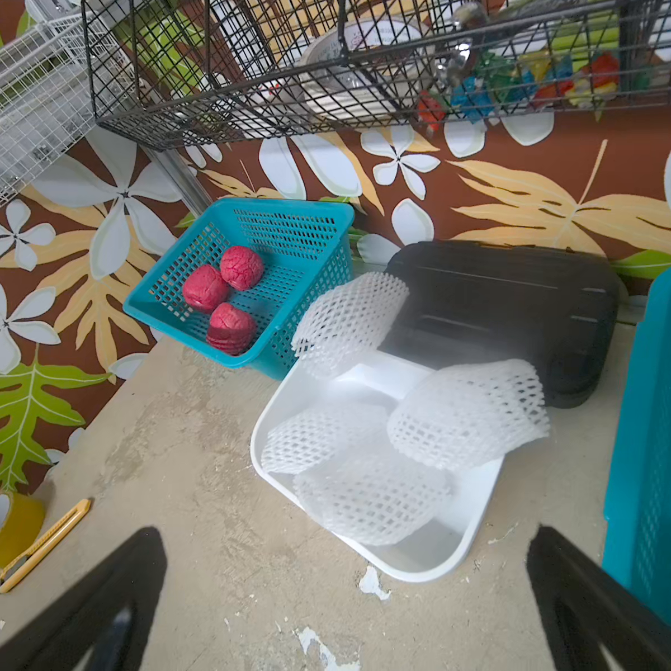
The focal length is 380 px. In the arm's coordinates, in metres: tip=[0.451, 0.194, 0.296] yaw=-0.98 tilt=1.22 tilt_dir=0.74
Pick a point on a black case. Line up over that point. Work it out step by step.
Black case: pixel (497, 303)
Going straight down, the gripper lands at: (481, 651)
Offset right in the picture: about 0.081 m
Offset up in the picture: about 0.250 m
Picture right, in the arm's axes = (cos(yaw), sin(yaw)) = (cos(-0.98), sin(-0.98)) = (0.557, -0.830)
Picture up, in the arm's axes = (-sin(yaw), cos(yaw)) = (0.830, 0.557)
Move = offset right * picture right + offset up * picture up = 0.081 * (0.557, -0.830) + 0.250 * (0.830, 0.557) = (0.253, 0.072) m
Target = tip + move = (0.451, 0.194) + (0.253, 0.072) = (0.704, 0.266) m
Length of the move = sqrt(0.253^2 + 0.072^2) = 0.263 m
Lined up to begin with (within 0.02 m)? 0.263 >= 0.02, so no
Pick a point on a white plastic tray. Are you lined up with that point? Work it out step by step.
White plastic tray: pixel (373, 383)
Going straight down, the gripper lands at: (481, 651)
Offset right in the picture: about -0.069 m
Offset up in the picture: about 0.235 m
Picture right, in the arm's axes = (cos(yaw), sin(yaw)) = (cos(-0.98), sin(-0.98)) = (0.557, -0.830)
Picture up, in the arm's axes = (-sin(yaw), cos(yaw)) = (0.830, 0.557)
Move = offset right * picture right + offset up * picture up = -0.069 * (0.557, -0.830) + 0.235 * (0.830, 0.557) = (0.157, 0.188) m
Target = tip + move = (0.451, 0.194) + (0.157, 0.188) = (0.608, 0.382) m
Length of the move = sqrt(0.157^2 + 0.188^2) = 0.245 m
Lined up (within 0.02 m)? 0.245 >= 0.02, so no
